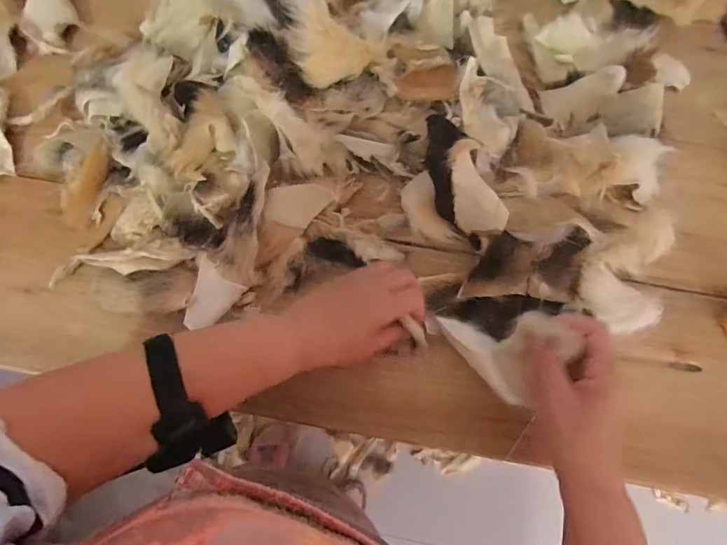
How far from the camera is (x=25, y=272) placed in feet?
1.496

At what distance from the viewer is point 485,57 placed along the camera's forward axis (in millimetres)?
542

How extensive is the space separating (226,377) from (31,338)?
0.835 ft

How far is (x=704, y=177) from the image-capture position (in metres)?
0.534

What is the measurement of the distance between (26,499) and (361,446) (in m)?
1.031

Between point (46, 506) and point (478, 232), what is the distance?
1.358ft

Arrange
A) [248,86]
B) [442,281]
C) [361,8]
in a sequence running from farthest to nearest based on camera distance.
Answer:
[361,8], [442,281], [248,86]

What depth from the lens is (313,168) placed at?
0.470m

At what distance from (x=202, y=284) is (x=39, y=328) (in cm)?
17.6

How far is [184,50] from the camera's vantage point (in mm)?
465

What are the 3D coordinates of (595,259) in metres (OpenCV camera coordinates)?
(0.249, -0.014, 0.455)

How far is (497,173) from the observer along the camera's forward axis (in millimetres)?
458

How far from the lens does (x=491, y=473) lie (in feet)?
3.640

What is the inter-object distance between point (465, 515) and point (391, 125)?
1033 mm

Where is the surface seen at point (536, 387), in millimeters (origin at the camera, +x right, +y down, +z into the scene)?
(152, 101, 371)

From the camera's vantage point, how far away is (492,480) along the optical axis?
110.3 centimetres

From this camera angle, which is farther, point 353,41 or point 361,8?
point 361,8

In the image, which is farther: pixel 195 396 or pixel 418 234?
pixel 418 234

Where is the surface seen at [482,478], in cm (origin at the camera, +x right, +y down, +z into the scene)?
(31.4, 54.2, 111.4)

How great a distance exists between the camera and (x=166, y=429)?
30.8 centimetres

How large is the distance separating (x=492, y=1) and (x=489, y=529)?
114.5 cm

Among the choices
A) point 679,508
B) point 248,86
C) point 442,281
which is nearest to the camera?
point 248,86

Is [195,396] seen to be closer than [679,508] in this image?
Yes
